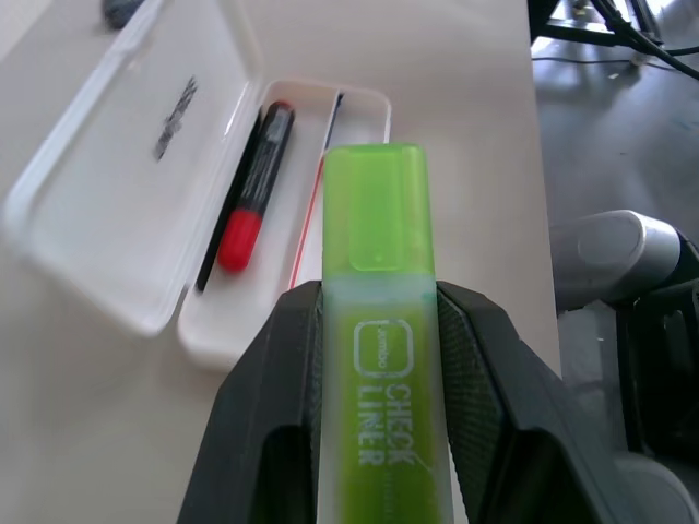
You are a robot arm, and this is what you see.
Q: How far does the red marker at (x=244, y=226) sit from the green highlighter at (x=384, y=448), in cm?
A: 17.1 cm
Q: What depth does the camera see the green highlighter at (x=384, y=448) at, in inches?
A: 3.1 in
